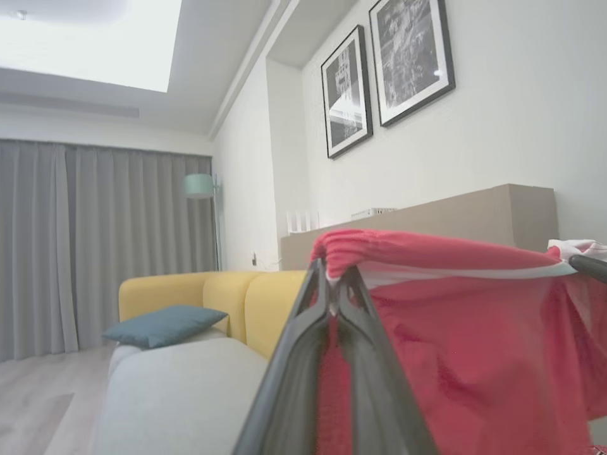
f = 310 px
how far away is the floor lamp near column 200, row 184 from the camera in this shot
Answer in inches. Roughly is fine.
132 inches.

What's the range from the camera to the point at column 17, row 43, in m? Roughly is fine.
2.38 meters.

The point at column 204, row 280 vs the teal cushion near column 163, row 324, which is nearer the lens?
The teal cushion near column 163, row 324.

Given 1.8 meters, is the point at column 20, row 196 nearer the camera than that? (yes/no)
No.

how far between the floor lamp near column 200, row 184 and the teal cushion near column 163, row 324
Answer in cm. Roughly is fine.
198 centimeters.

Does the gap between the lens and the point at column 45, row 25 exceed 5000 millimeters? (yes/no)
No.

